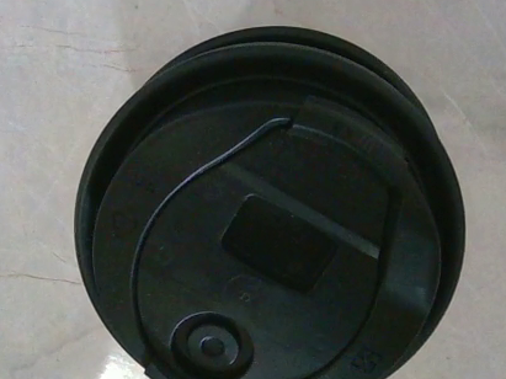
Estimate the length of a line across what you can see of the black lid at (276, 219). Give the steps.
True size: about 8.3 cm
Endpoints: (96, 309), (438, 139)
Apparent size = sqrt((438 - 96)^2 + (309 - 139)^2) = 382 px
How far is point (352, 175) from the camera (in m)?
0.089
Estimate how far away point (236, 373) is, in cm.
10.9
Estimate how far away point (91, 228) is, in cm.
11.0
